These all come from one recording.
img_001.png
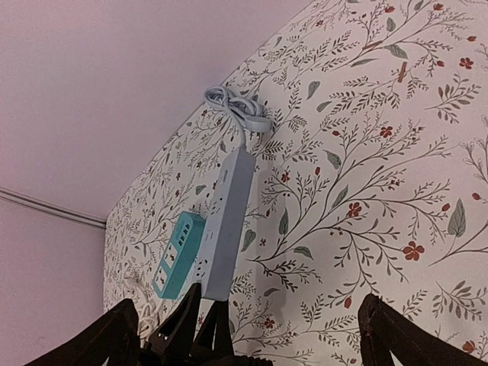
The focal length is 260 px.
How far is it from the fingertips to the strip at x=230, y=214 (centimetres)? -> 16.9
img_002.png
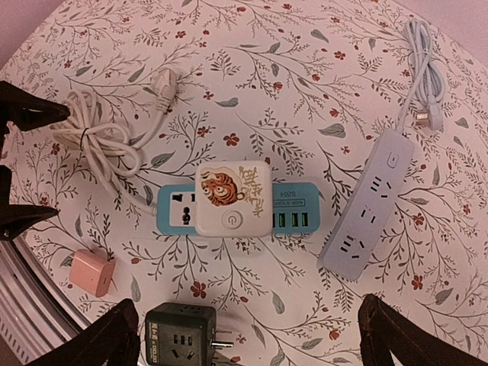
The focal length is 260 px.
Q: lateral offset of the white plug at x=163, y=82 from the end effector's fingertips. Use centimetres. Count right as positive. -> -9.8
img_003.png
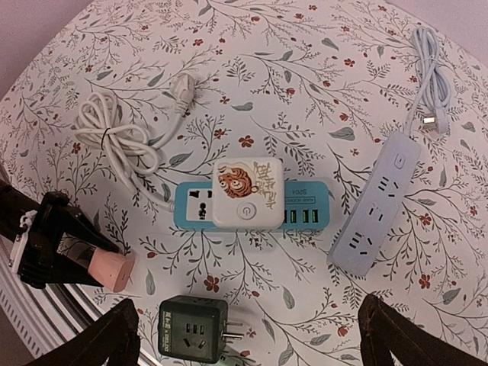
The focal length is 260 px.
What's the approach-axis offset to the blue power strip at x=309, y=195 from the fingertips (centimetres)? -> 16.2
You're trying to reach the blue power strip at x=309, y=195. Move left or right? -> right
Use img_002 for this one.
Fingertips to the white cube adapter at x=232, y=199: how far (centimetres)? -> 9.9
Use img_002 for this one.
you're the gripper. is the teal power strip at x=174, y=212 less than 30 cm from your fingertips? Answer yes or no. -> yes
